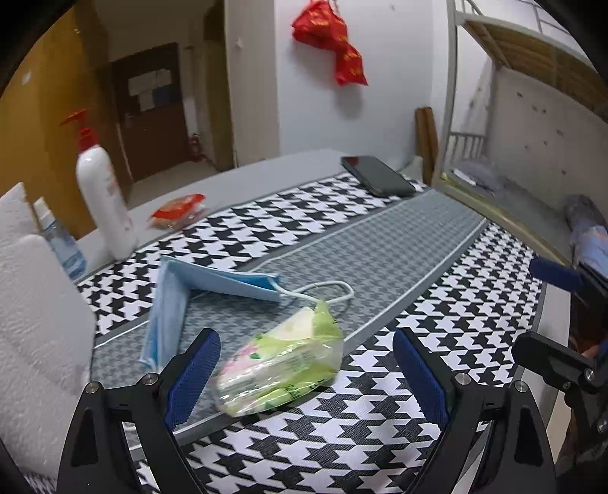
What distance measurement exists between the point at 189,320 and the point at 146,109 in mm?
3729

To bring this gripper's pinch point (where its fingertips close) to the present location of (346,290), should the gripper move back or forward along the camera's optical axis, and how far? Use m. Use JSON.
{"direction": "forward", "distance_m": 0.063}

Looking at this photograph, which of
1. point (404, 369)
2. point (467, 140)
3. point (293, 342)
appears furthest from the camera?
point (467, 140)

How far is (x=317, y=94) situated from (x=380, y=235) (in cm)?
127.1

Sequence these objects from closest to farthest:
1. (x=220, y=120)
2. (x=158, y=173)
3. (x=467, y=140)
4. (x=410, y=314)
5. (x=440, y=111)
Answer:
1. (x=410, y=314)
2. (x=467, y=140)
3. (x=440, y=111)
4. (x=220, y=120)
5. (x=158, y=173)

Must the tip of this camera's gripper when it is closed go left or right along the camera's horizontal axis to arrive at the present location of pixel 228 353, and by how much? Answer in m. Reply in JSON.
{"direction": "left", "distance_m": 0.055}

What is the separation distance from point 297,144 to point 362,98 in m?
0.600

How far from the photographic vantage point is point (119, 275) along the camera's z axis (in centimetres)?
21.1

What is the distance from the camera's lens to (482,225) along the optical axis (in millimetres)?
270

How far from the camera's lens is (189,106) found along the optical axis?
8.440ft

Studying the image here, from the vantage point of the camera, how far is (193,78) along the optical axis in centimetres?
217.8

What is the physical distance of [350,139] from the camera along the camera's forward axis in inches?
55.93

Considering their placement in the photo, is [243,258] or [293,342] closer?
[293,342]

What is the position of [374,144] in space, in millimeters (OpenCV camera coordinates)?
(524, -914, 1568)

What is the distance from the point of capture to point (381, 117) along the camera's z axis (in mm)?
1441

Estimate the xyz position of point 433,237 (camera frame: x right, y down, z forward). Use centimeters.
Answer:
(15.2, -3.3, 24.8)

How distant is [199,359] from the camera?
86 millimetres

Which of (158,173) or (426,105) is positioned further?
(158,173)

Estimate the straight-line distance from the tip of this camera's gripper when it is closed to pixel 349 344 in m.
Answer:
0.046

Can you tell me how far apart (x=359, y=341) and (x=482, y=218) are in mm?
299

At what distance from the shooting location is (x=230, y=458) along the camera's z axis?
0.097 m

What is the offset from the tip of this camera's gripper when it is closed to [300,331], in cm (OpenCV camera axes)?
(-0.3, 0.3, -0.3)

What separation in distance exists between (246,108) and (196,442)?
1.750m

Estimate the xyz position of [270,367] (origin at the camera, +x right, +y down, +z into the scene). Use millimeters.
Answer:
(-19, 55, 116)

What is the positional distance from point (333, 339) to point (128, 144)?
12.590ft

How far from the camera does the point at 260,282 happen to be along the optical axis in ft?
0.529

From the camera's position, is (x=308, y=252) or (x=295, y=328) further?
(x=308, y=252)
